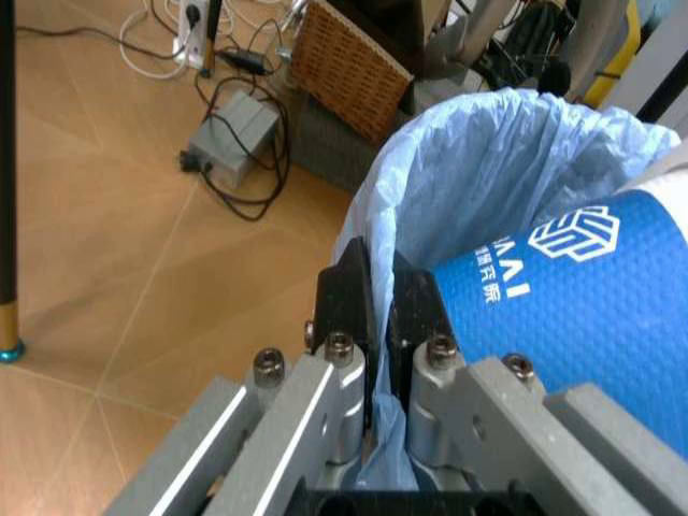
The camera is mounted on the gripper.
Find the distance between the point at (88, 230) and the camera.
I'd say 64.8cm.
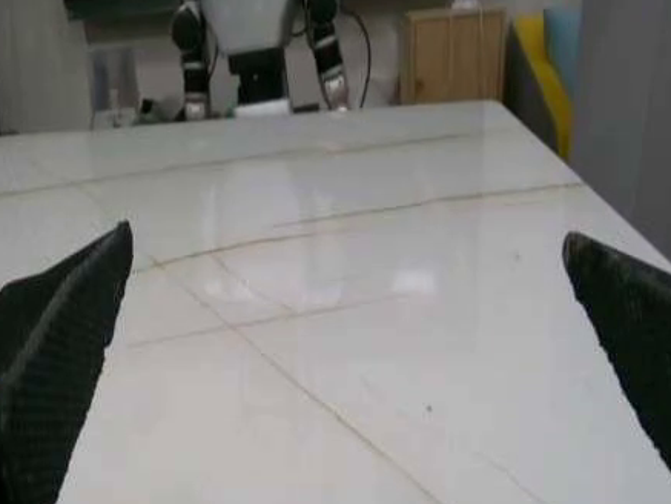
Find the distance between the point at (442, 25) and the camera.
I'd say 203.9cm.
